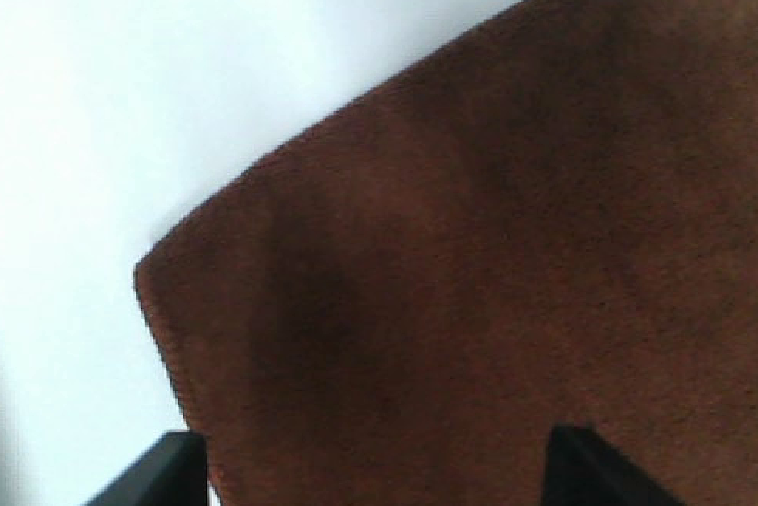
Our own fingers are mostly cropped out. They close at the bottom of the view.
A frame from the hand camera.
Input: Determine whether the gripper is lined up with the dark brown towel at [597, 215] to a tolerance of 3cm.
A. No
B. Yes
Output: A.
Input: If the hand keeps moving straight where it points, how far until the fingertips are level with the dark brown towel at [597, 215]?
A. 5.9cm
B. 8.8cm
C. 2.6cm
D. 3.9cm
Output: B.
